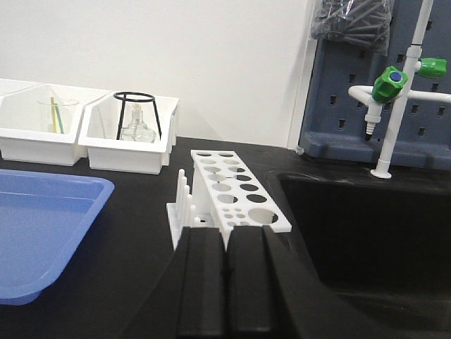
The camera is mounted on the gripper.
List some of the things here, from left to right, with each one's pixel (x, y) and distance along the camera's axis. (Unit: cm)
- white plastic bin: [25, 135], 62.5 cm
- blue plastic tray: [44, 217], 48.3 cm
- white plastic bin: [99, 131], 69.3 cm
- black metal ring stand: [121, 96], 71.6 cm
- white test tube rack: [225, 195], 39.5 cm
- blue pegboard: [334, 124], 89.2 cm
- clear plastic bag: [365, 24], 75.1 cm
- black sink: [383, 246], 78.6 cm
- white lab faucet: [413, 65], 71.0 cm

